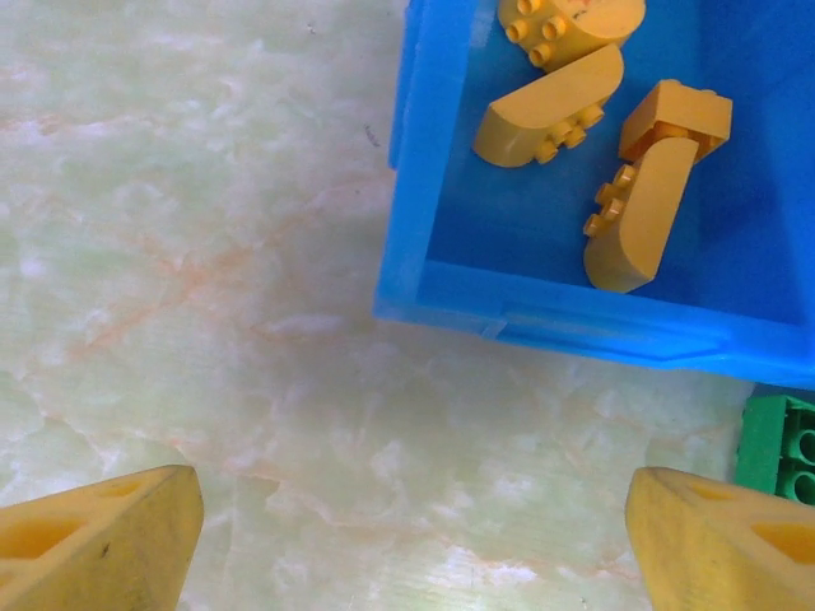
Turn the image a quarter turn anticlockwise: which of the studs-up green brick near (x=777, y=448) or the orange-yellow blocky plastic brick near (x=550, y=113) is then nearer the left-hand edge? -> The orange-yellow blocky plastic brick.
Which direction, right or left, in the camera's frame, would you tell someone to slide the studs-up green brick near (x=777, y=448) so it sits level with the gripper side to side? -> Left.
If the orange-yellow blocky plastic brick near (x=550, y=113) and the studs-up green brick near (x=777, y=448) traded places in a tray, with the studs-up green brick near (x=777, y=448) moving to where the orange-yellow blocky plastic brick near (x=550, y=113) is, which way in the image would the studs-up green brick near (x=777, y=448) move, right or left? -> Left.
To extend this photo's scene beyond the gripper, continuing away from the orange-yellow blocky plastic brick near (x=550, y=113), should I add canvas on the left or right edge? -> Left.
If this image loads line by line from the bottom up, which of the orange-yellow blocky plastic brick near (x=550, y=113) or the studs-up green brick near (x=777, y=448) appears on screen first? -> The studs-up green brick.
